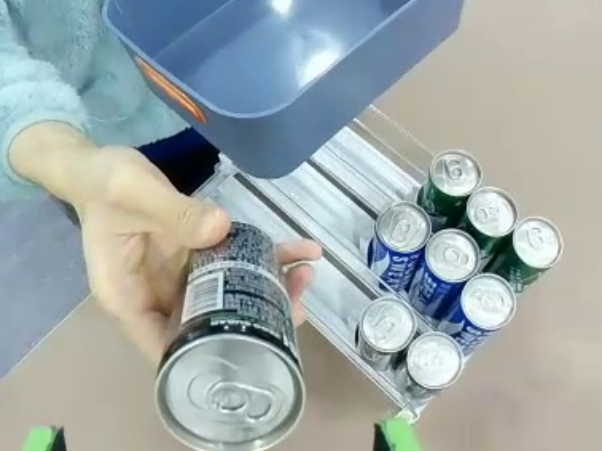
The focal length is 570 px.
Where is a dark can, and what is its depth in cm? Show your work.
Location: (231, 364)
Edges: (164, 354), (294, 328)
Apparent size = √((294 - 164)² + (354 - 328)²) = 133 px
Real size ≈ 4.8 cm
Depth = focal length × real size / apparent size = 570 × 4.8 / 133 = 20.6 cm
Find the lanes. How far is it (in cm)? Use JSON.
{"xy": [324, 209], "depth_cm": 68.0}
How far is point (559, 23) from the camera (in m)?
0.714
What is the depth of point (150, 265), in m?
0.297
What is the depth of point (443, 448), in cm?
56.7
